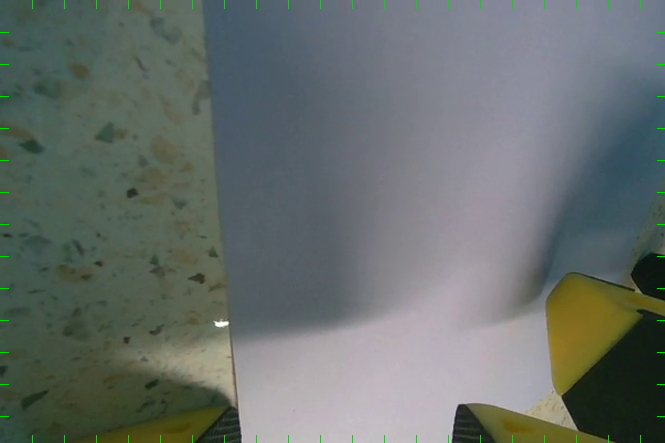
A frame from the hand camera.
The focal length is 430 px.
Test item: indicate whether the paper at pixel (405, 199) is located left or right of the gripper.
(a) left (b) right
(b)
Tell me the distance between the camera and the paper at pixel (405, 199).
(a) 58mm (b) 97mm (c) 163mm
(b)
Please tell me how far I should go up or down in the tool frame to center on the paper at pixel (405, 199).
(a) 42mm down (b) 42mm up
(b)
